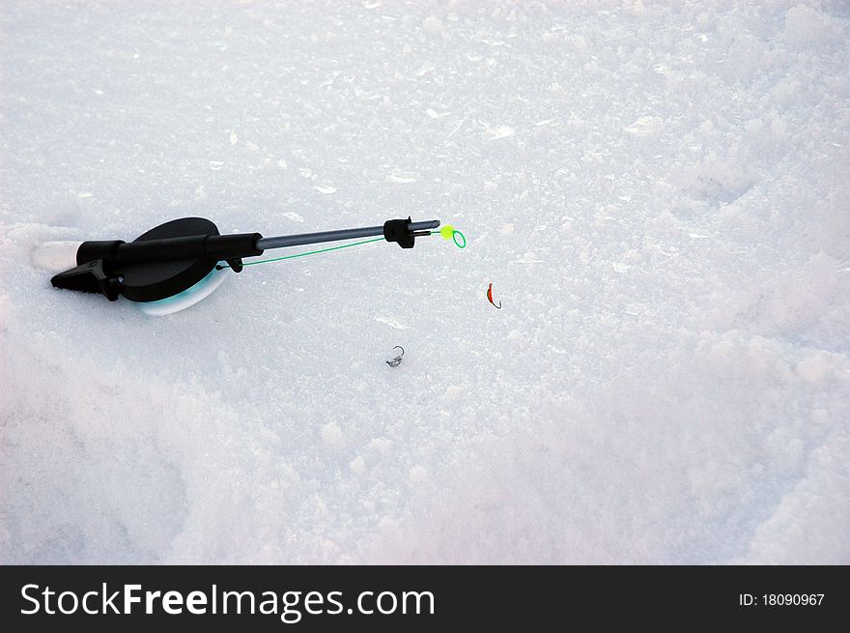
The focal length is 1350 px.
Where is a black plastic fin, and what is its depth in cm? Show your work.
Location: (88, 280)
Edges: (54, 275), (120, 285)
Apparent size = sqrt((120 - 54)^2 + (285 - 275)^2) = 67 px
Actual size: about 5.5 cm
Distance from the camera = focal length * actual size / apparent size = 1350 * 5.5 / 67 = 110.8 cm
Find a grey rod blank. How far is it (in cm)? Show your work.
Location: (333, 235)
Edges: (256, 244), (438, 223)
Apparent size = sqrt((438 - 256)^2 + (244 - 223)^2) = 183 px
Actual size: about 14.5 cm
Distance from the camera = focal length * actual size / apparent size = 1350 * 14.5 / 183 = 107.0 cm
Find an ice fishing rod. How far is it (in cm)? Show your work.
Location: (189, 258)
Edges: (50, 281), (439, 223)
Apparent size = sqrt((439 - 50)^2 + (281 - 223)^2) = 393 px
Actual size: about 32.5 cm
Distance from the camera = focal length * actual size / apparent size = 1350 * 32.5 / 393 = 111.6 cm
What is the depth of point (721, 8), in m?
1.307
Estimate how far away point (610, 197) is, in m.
1.172
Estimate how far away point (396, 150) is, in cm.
124.0
